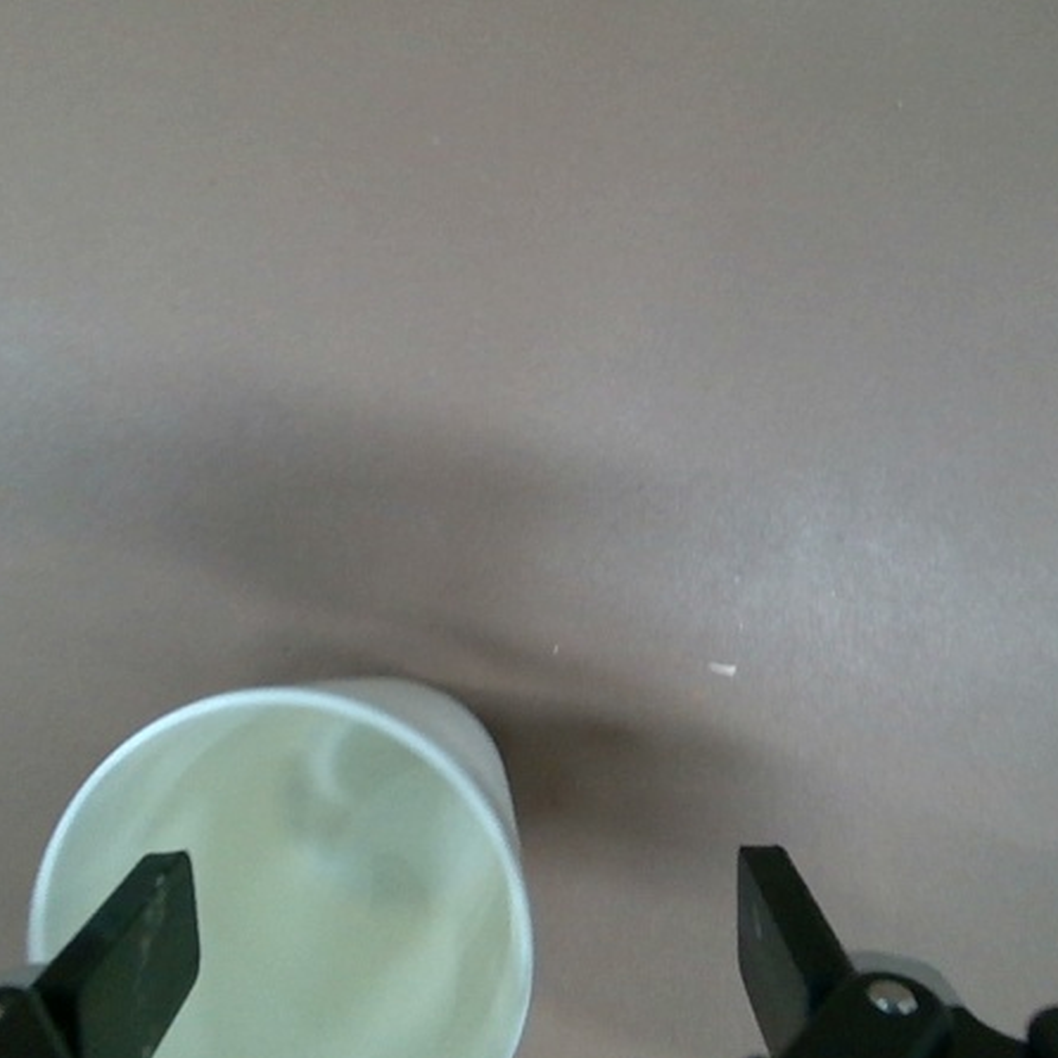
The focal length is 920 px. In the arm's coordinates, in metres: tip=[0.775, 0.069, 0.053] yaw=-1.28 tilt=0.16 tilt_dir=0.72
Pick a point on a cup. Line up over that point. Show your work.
Cup: at (283, 890)
Where the gripper would land: (491, 798)
Error right in the picture ≈ -0.045 m
Error up in the picture ≈ -0.018 m
Picture right, in the arm's axes = (cos(yaw), sin(yaw)) = (cos(-1.28), sin(-1.28)) = (0.287, -0.958)
Picture up, in the arm's axes = (-sin(yaw), cos(yaw)) = (0.958, 0.287)
Move = error right * picture right + error up * picture up = -0.045 * (0.287, -0.958) + (-0.018) * (0.958, 0.287) = (-0.030, 0.038) m
Target = tip + move = (0.775, 0.069) + (-0.030, 0.038) = (0.745, 0.107) m
Length of the move = sqrt((-0.030)^2 + 0.038^2) = 0.048 m
Lined up to begin with (within 0.02 m)? 0.048 >= 0.02, so no
